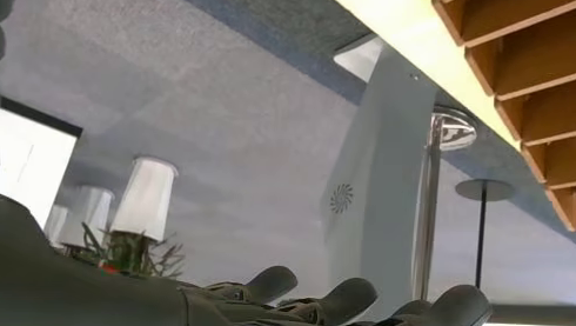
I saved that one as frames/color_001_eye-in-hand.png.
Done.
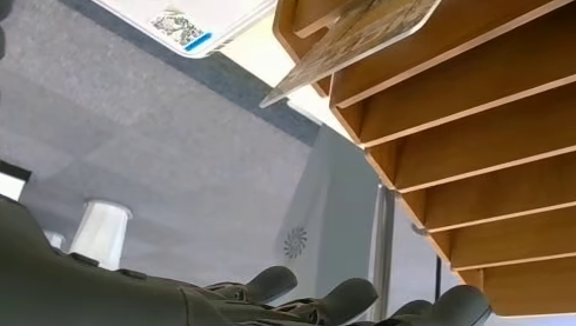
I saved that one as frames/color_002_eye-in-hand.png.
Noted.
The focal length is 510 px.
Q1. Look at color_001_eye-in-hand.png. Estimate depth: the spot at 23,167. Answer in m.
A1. Approximately 2.6 m.

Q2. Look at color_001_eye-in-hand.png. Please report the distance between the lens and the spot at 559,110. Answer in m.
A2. 0.2 m from the camera.

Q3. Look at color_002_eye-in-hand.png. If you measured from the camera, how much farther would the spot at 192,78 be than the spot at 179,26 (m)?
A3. The spot at 192,78 is 1.4 m farther back.

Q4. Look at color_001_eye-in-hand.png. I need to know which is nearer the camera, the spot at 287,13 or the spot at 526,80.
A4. The spot at 526,80 is nearer the lens.

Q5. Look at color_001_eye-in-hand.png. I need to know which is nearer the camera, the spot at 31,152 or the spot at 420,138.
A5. The spot at 420,138 is closer.

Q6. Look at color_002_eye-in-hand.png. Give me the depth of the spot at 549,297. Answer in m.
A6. About 0.2 m from the camera.

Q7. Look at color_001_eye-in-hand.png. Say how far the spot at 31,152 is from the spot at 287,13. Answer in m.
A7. Close to 1.7 m.

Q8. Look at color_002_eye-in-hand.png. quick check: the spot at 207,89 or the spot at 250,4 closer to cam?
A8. The spot at 250,4 is closest.

